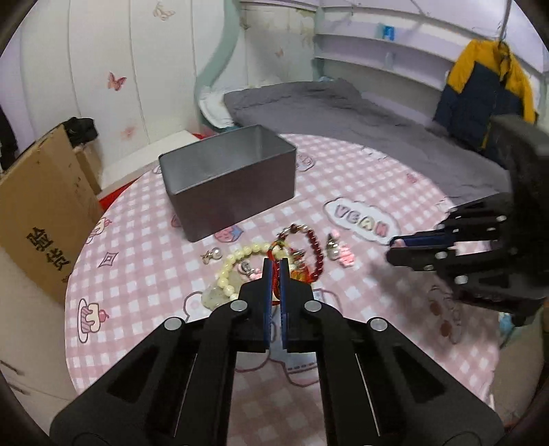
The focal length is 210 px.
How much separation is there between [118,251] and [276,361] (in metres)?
0.209

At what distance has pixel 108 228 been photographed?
0.224m

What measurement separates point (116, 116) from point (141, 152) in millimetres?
297

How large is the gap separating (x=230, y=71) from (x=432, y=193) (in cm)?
145.9

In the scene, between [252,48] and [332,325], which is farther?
[252,48]

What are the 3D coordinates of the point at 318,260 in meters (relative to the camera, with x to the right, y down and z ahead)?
(0.041, 0.047, 0.197)

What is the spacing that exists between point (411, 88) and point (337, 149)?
4.455ft

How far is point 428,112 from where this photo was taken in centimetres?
107.9

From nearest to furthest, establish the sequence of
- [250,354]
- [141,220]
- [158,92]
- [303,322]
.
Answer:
[303,322]
[250,354]
[141,220]
[158,92]

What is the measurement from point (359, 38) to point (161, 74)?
57.61 inches

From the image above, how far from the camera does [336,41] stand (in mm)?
1323

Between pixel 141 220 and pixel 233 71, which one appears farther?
pixel 233 71

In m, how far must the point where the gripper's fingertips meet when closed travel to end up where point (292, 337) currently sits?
0.066

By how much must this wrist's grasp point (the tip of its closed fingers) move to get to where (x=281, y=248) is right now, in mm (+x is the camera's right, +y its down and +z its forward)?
(6, 1, 77)

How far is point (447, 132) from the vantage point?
0.960m

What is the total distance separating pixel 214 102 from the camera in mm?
1178

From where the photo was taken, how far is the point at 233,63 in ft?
3.928

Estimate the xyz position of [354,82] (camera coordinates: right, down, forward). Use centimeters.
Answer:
(66.8, -110.6, 148.1)

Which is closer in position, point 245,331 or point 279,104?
point 245,331

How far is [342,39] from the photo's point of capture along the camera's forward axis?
1.266 m

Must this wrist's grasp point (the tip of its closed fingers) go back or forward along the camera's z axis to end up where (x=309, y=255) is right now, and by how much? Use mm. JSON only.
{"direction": "forward", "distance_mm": 72}

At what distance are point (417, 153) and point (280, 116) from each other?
69.2cm

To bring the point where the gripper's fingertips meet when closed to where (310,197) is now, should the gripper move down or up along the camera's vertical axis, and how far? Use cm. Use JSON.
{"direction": "up", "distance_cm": 5.2}

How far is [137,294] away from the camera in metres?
0.164

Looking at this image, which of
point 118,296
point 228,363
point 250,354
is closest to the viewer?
point 228,363

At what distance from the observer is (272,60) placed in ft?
4.436

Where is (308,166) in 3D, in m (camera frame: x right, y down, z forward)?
(0.049, -0.068, 0.315)
